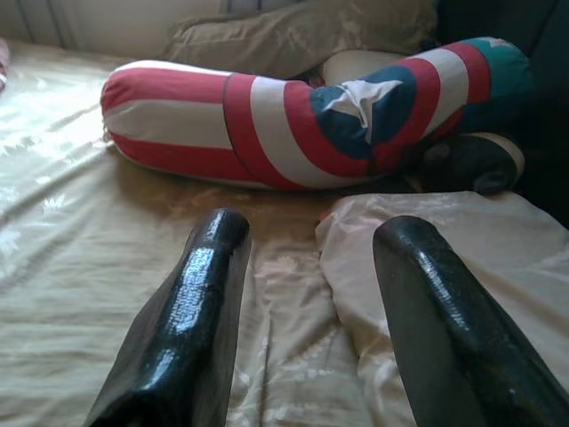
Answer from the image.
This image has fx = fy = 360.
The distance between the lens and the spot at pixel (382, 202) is 22.4 inches.
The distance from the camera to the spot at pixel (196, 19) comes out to 44.4 inches.
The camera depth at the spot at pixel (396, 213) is 21.4 inches.
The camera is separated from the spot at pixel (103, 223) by 22.7 inches.
